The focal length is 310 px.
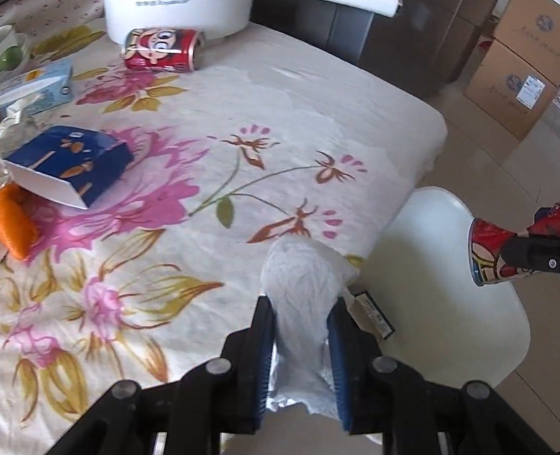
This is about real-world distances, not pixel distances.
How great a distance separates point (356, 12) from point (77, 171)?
472mm

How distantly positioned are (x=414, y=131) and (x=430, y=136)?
2.0cm

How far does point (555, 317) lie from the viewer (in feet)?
1.776

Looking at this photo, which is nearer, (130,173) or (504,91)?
(130,173)

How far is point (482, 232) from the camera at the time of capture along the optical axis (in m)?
0.173

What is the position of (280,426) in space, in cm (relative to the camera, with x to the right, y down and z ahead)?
(-0.4, 29.4, 39.1)

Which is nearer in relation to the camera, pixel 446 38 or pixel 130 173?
pixel 130 173

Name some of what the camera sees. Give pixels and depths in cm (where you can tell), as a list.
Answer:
- crumpled white tissue (301, 275): 11.1 cm
- bin (476, 316): 31.2 cm
- floral-cloth table (314, 114): 28.8 cm
- can (487, 249): 16.7 cm
- orange wrapper (10, 220)
- blue box (71, 164): 18.4 cm

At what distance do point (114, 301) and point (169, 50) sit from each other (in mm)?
253

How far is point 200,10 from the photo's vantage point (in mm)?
294

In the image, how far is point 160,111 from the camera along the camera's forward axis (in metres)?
0.266

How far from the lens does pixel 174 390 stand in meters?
0.075

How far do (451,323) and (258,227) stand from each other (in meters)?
0.309

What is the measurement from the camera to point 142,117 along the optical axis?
26.0 cm

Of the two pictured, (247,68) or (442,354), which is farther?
(442,354)

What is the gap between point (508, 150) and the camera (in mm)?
882

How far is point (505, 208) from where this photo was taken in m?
0.711

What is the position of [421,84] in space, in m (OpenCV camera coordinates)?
(0.406, -0.421, 0.771)
